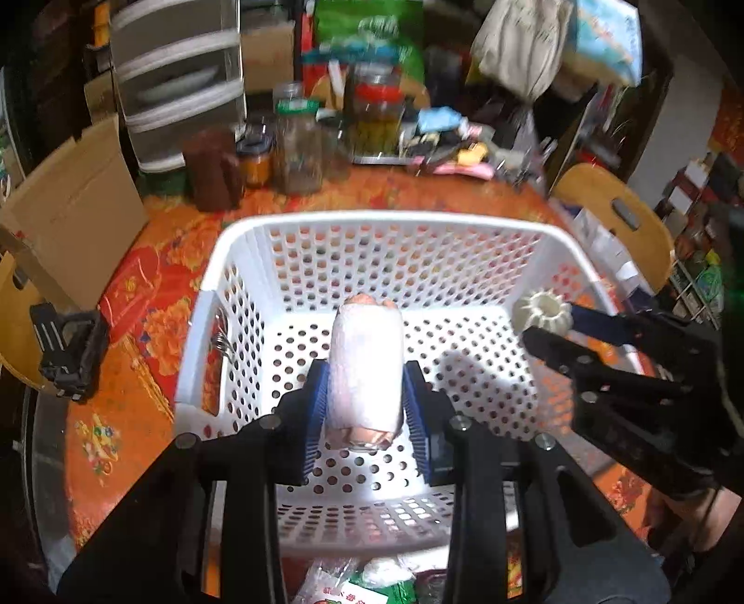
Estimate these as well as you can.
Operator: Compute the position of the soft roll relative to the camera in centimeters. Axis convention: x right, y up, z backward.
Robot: (0.1, -2.9, -11.3)
